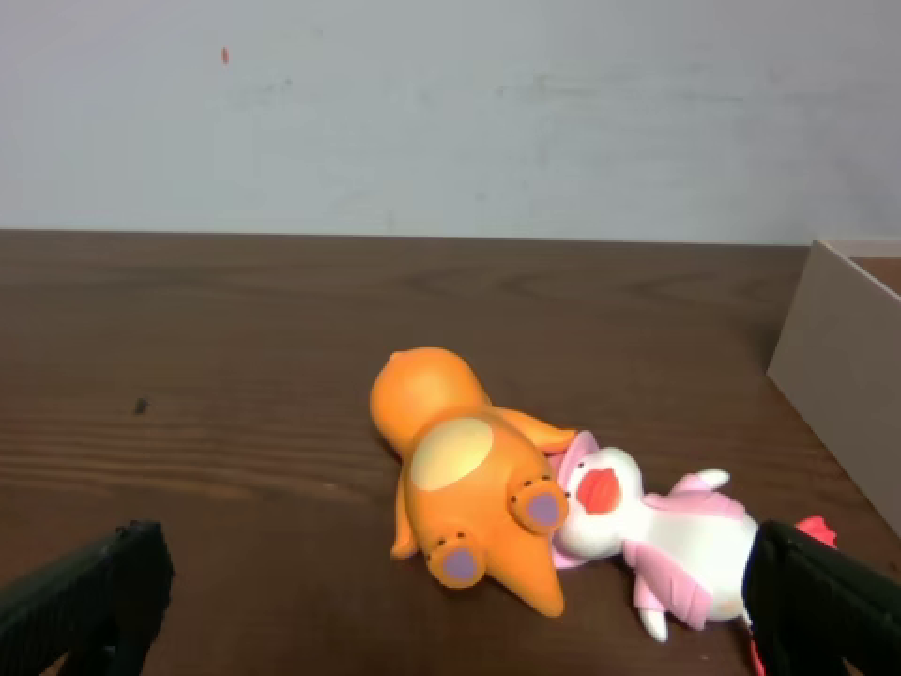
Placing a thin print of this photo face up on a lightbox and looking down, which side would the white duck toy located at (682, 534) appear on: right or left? Right
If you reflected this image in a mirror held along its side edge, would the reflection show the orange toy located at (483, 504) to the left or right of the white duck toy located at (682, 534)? Right
